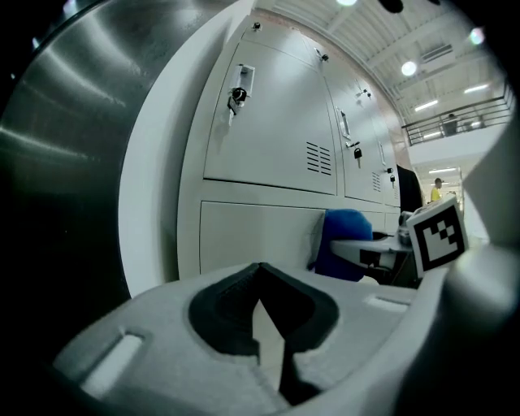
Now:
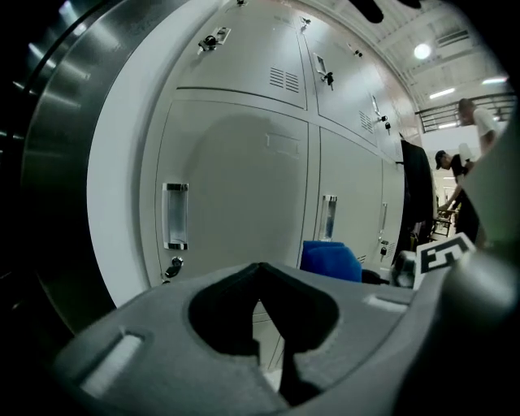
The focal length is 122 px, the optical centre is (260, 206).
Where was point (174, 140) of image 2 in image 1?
[213, 256]
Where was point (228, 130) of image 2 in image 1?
[271, 240]
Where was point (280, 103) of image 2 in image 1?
[316, 195]
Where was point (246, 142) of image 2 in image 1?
[287, 249]
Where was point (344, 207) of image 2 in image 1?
hidden
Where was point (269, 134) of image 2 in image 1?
[306, 235]
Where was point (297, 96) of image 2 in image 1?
[330, 179]
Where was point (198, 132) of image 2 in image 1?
[240, 245]
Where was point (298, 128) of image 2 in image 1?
hidden
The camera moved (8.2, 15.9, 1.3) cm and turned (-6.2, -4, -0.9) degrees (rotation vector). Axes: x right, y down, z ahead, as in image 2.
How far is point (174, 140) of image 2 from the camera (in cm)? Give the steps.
Same point in image 1: (213, 256)
Lens distortion: too large to triangulate
Depth ≈ 15.9 cm
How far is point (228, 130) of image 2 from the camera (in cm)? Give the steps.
Same point in image 1: (271, 240)
Lens distortion: too large to triangulate
Depth ≈ 17.9 cm
